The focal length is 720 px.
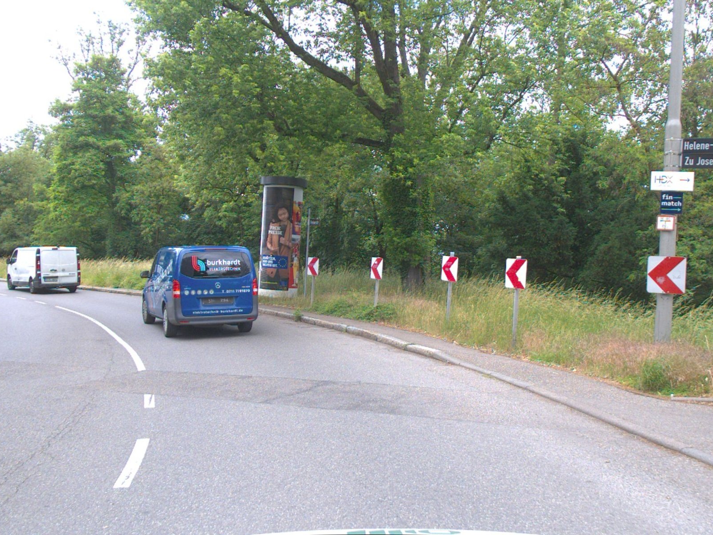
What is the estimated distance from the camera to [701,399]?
823 cm

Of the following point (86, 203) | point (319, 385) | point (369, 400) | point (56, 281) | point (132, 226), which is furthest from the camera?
point (132, 226)

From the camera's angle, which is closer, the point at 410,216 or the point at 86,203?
the point at 410,216

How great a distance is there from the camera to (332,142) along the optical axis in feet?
70.8

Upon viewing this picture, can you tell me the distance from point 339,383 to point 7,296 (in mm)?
25102

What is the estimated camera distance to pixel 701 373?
873 centimetres

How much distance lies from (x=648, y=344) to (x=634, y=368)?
1.27ft

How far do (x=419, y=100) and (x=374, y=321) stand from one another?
21.4ft

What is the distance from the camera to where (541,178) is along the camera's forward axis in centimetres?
2018

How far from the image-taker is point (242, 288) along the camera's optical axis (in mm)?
14773

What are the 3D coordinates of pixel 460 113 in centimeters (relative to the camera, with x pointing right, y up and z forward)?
(309, 434, 2127)

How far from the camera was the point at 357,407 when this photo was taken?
8003 mm

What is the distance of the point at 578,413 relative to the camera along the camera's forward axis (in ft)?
24.4

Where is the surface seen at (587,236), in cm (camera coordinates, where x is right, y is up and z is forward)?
(669, 84, 2074)

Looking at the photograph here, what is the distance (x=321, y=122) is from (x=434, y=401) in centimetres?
1763

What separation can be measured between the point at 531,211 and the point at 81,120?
3503 centimetres

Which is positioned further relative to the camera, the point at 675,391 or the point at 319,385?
the point at 319,385

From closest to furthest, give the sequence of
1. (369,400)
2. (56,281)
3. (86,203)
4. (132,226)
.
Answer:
(369,400)
(56,281)
(86,203)
(132,226)

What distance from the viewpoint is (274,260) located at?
2456 cm

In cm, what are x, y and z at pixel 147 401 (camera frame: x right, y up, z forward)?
(-247, -151, 854)

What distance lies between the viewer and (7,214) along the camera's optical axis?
5615cm

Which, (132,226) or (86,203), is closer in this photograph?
(86,203)

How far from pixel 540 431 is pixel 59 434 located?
4.57 meters
